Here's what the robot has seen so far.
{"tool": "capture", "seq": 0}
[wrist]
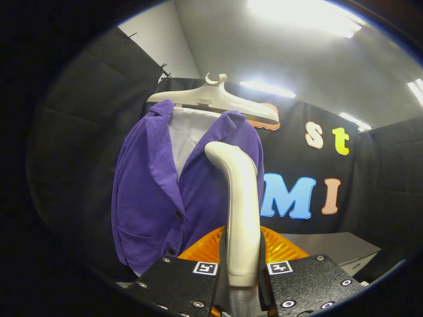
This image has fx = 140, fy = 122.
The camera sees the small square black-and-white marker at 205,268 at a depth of 0.057 m.
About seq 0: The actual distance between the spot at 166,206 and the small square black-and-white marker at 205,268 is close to 0.242 m.
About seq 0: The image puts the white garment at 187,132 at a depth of 0.334 m.
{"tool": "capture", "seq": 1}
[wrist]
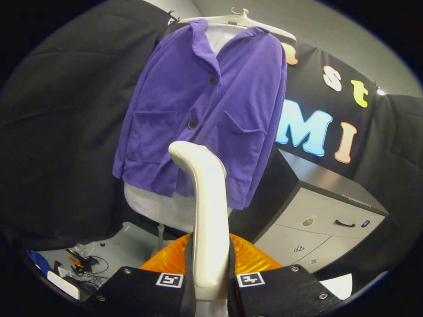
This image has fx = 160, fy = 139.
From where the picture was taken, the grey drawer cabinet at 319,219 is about 0.334 m away.
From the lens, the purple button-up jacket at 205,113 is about 0.317 m away.
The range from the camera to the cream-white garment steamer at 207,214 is 0.116 m.
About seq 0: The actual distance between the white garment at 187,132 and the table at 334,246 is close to 0.736 m.
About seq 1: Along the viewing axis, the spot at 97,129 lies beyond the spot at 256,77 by 0.401 m.
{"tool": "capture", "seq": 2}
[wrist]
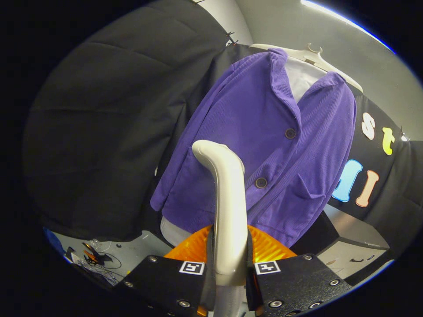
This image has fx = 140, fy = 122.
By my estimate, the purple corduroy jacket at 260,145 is 0.269 m from the camera.
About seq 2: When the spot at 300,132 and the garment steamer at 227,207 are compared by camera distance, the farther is the spot at 300,132.
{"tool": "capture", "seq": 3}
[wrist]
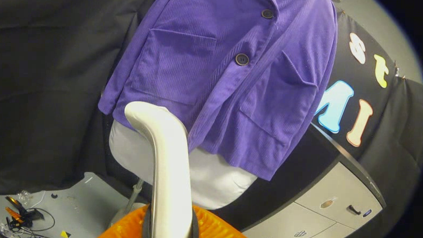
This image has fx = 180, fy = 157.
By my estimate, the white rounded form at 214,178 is 0.311 m from the camera.
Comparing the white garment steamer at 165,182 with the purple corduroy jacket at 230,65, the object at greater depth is the purple corduroy jacket.
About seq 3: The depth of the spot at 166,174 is 0.117 m.
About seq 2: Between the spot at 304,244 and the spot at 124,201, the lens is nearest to the spot at 304,244.
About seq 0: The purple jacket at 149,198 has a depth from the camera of 0.287 m.
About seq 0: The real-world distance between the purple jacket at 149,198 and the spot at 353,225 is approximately 1.347 m.
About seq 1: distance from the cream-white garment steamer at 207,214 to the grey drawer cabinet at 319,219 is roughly 0.406 m
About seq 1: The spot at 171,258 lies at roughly 0.083 m from the camera.
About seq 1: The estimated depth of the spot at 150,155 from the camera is 0.371 m.
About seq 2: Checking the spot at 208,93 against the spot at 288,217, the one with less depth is the spot at 288,217.
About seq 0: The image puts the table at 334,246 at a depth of 0.316 m.
